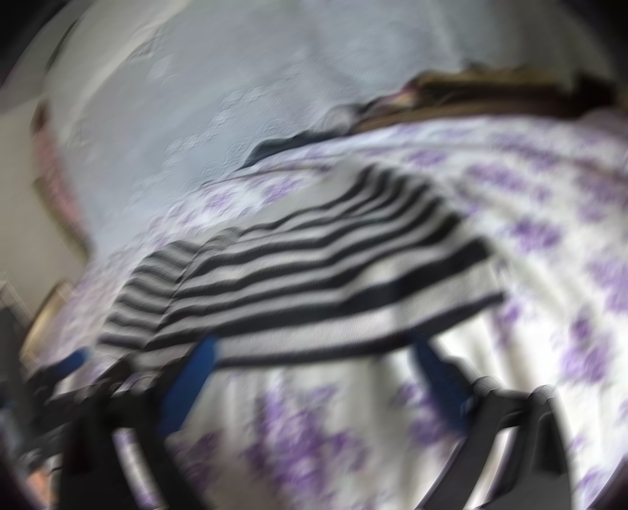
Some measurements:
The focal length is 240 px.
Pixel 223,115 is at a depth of five hundred twenty-five millimetres.
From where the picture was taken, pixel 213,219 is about four hundred eight millimetres away.
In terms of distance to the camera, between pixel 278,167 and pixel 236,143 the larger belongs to pixel 236,143.
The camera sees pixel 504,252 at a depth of one hundred forty-one millimetres.
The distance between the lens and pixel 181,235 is three hundred ninety-nine millimetres.
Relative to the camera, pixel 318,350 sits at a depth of one hundred thirty millimetres.
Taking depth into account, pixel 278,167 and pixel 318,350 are three hundred eighty-one millimetres apart.
